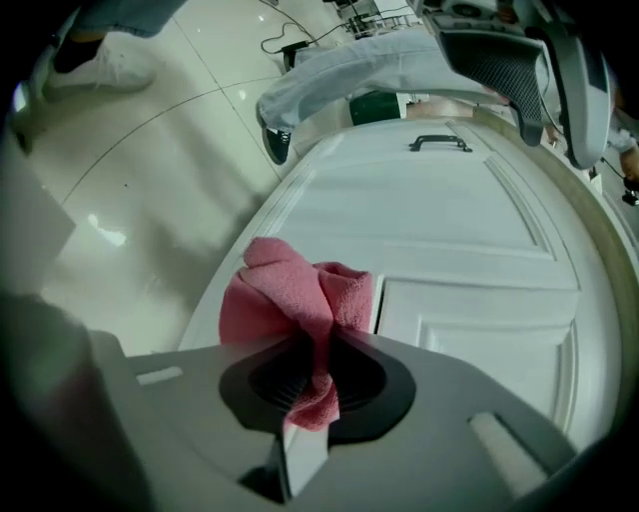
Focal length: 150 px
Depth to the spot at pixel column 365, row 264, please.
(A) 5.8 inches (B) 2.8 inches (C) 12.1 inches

(A) 5.8 inches

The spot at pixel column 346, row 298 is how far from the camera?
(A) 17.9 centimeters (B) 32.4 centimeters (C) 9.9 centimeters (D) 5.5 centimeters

(C) 9.9 centimeters

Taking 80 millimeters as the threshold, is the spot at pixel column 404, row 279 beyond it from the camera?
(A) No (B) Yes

(B) Yes

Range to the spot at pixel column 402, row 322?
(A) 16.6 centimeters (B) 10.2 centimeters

(B) 10.2 centimeters

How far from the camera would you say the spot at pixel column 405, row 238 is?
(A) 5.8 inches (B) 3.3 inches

(A) 5.8 inches

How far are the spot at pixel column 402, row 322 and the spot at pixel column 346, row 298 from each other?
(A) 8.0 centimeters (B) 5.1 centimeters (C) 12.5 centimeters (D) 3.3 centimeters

(B) 5.1 centimeters

